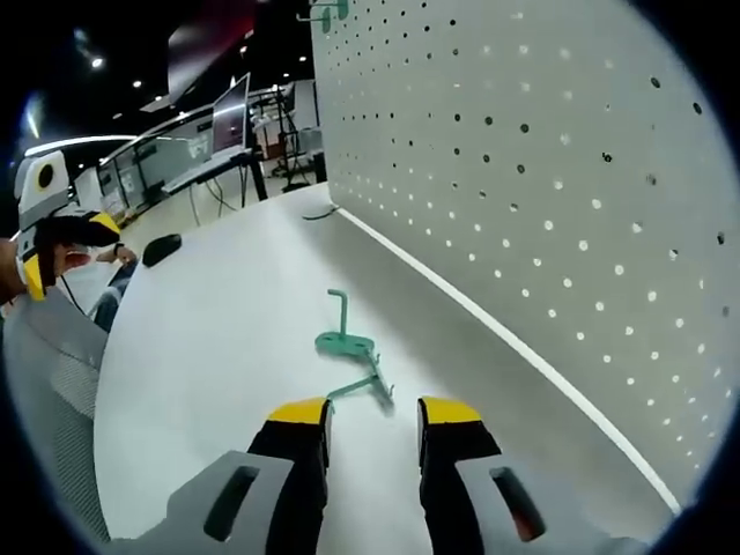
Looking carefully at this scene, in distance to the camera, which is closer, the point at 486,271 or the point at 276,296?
the point at 486,271

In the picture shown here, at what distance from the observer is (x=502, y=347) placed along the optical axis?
168mm

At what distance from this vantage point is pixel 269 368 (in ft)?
0.55

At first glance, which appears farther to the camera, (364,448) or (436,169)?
(436,169)

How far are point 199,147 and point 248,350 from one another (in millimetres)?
6572

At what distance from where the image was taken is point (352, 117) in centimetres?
23.5

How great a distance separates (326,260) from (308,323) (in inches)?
3.70

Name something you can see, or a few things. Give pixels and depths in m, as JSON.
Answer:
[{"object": "green hook", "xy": [352, 353], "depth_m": 0.170}, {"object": "pegboard", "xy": [555, 209], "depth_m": 0.103}]

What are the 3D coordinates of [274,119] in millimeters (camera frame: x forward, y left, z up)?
(3225, 1703, 2857)

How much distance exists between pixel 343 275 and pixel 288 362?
0.11 meters

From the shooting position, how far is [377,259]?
0.27 metres

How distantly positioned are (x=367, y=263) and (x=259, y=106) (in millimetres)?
7041

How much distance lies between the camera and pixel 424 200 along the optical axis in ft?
0.66

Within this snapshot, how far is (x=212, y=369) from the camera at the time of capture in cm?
16.4

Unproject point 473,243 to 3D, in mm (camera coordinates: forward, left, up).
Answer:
(172, -75, 32)

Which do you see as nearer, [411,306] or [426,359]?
[426,359]

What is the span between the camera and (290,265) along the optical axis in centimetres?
27.3

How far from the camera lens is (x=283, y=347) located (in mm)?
183
